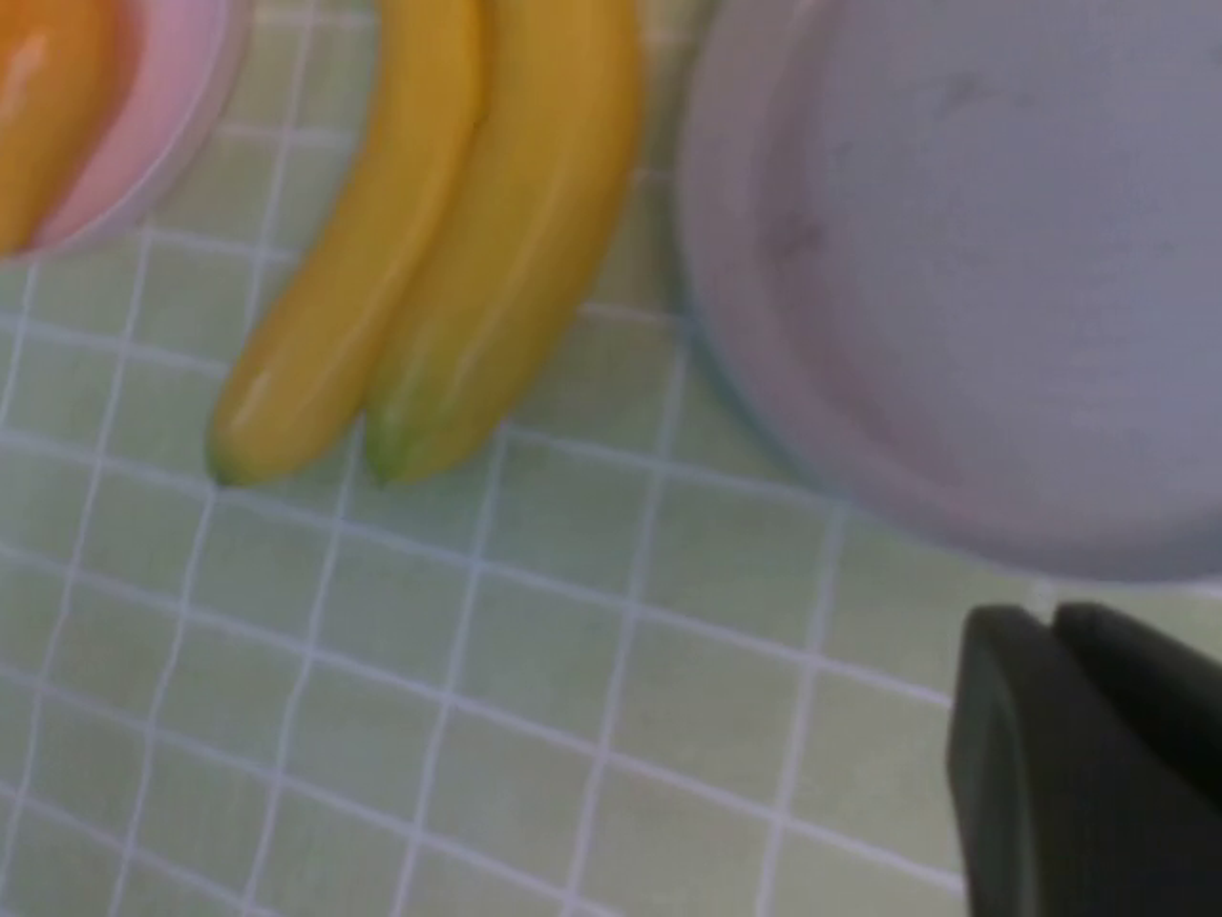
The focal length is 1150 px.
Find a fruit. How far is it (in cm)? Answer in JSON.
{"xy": [510, 266], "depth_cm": 28.4}
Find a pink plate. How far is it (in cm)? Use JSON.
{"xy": [193, 39], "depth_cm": 36.8}
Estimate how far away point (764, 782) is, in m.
0.291
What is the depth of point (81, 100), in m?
0.356
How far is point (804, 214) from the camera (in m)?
0.297
